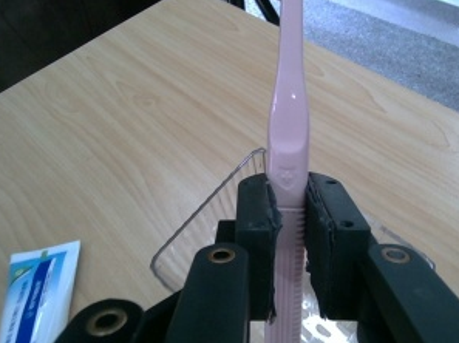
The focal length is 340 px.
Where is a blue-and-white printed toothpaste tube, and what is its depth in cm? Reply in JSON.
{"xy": [42, 269], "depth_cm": 27.0}
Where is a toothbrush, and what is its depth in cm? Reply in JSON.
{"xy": [288, 116], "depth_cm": 9.2}
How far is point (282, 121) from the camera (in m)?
0.092
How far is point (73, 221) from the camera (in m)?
0.309
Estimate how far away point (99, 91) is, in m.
0.403
